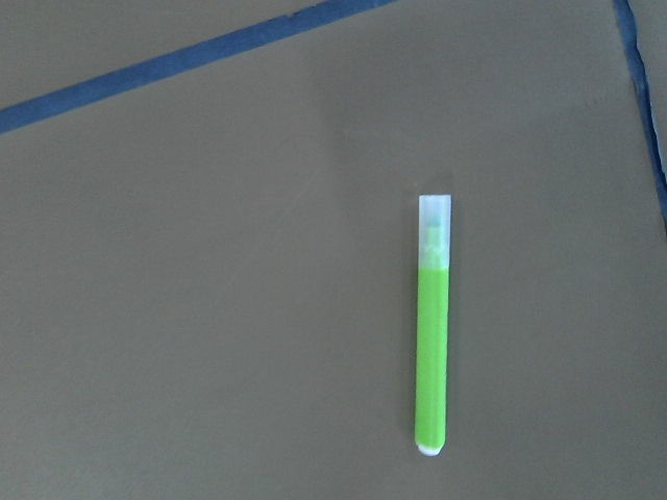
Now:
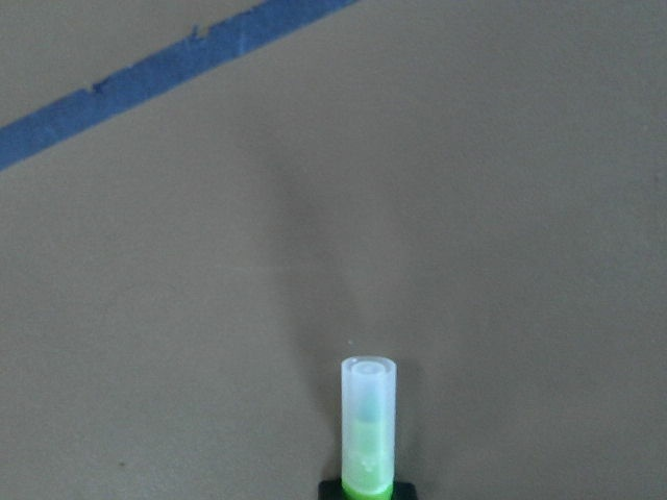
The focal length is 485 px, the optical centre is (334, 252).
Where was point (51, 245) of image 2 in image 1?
[252, 105]
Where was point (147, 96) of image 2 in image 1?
[321, 23]
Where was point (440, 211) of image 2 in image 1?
[474, 111]
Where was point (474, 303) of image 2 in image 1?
[488, 168]
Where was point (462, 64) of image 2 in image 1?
[493, 28]
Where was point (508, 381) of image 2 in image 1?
[503, 218]
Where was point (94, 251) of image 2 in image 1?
[276, 111]
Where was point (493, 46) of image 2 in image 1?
[510, 21]
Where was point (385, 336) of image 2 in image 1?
[437, 183]
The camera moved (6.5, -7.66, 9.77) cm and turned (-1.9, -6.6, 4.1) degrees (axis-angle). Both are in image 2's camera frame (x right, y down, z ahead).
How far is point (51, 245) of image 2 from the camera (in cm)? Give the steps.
In image 1: (252, 105)
Lens distortion: small
With the camera's turn undone = (252, 105) rotated by (1.9, 6.6, -4.1) degrees = (297, 94)
Shift in x = 297 − 51 = 246 px
Pixels from centre = 297 − 334 = -37 px
Depth = (focal length × move right − pixels from centre × move ahead) / shift = (485 × 6.5 − (-37) × 9.77) / 246 = (3152.5 − (-361.49)) / 246 = 3513.99 / 246 = 14.3 cm
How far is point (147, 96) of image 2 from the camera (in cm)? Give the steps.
In image 1: (321, 23)
Lens distortion: small
With the camera's turn undone = (321, 23) rotated by (1.9, 6.6, -4.1) degrees = (360, 2)
Shift in x = 360 − 147 = 213 px
Pixels from centre = 360 − 334 = 26 px
Depth = (focal length × move right − pixels from centre × move ahead) / shift = (485 × 6.5 − 26 × 9.77) / 213 = (3152.5 − 254.02) / 213 = 2898.48 / 213 = 13.6 cm
